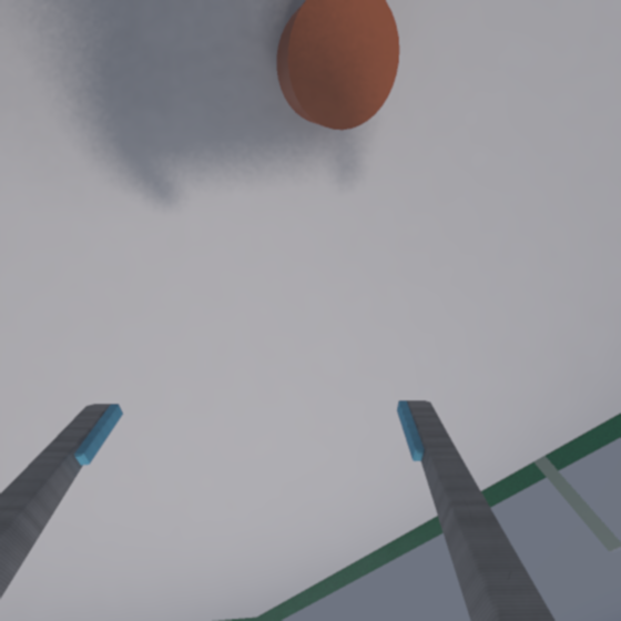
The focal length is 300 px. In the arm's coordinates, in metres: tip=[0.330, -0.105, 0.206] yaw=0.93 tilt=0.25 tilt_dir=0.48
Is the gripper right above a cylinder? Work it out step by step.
Cylinder: at (338, 61)
Where the gripper would land: (240, 238)
Offset right in the picture ≈ 0.048 m
Offset up in the picture ≈ 0.082 m
Picture right, in the arm's axes = (cos(yaw), sin(yaw)) = (cos(0.93), sin(0.93)) = (0.598, 0.802)
Picture up, in the arm's axes = (-sin(yaw), cos(yaw)) = (-0.802, 0.598)
Move = offset right * picture right + offset up * picture up = 0.048 * (0.598, 0.802) + 0.082 * (-0.802, 0.598) = (-0.037, 0.088) m
New position = tip + move = (0.330, -0.105) + (-0.037, 0.088) = (0.293, -0.017) m
Length of the move = sqrt((-0.037)^2 + 0.088^2) = 0.095 m
Lined up (within 0.02 m)? 0.095 >= 0.02, so no
